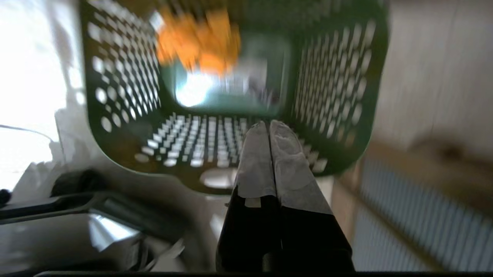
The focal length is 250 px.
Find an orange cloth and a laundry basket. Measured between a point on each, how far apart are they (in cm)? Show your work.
Orange cloth: pixel (204, 43), depth ≈ 51.1 cm
Laundry basket: pixel (327, 45), depth ≈ 47.7 cm
Offset across the image ≈ 23.9 cm
Depth offset = 51.1 - 47.7 = 3.4 cm
Total distance = sqrt(offset across the image^2 + depth offset^2) = sqrt(23.9^2 + 3.4^2) = 24.1 cm
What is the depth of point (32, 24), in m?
0.542
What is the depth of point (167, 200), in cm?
67.3
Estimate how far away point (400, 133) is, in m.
0.736
